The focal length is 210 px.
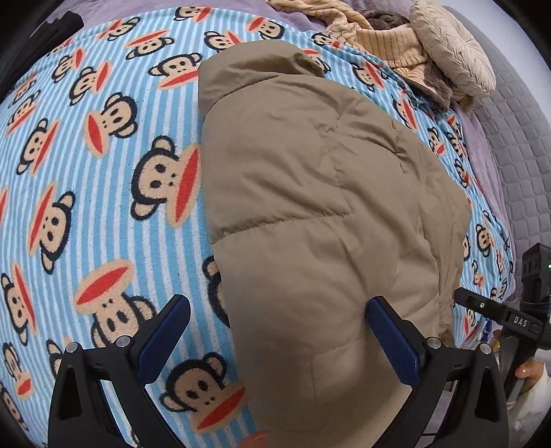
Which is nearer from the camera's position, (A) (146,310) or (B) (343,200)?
(B) (343,200)

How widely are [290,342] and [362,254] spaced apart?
6.3 centimetres

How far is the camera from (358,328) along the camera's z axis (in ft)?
0.366

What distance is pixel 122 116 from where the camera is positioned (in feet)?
0.531

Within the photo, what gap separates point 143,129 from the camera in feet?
0.556

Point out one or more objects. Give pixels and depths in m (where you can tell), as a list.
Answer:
- blanket (93, 165)
- cushion (455, 52)
- jacket (320, 214): 0.114 m

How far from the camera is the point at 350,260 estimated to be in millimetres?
112

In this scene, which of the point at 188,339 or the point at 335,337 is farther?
the point at 188,339

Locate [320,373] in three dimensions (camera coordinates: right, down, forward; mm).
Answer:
(25, 81, 104)

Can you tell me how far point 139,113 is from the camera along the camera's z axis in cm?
16.9

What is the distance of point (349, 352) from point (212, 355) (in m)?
0.117

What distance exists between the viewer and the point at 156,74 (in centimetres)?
18.0

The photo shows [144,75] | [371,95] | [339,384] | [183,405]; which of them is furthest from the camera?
[371,95]

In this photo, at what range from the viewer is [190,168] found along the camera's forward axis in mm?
183

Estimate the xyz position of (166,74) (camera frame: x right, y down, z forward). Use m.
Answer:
(-0.142, -0.206, 0.185)

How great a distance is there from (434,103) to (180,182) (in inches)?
24.02

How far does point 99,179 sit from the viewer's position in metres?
0.148

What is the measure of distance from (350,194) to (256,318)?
0.089 metres
